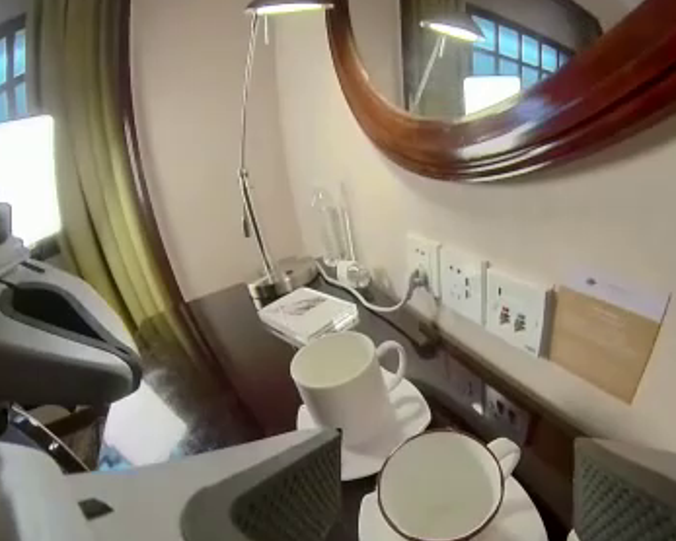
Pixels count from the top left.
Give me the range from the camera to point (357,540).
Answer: 19.9 cm
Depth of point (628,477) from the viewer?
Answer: 3.8 cm
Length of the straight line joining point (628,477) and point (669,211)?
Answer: 19.4 cm
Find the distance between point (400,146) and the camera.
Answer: 39.1 cm
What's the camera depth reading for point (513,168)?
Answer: 22.2 cm
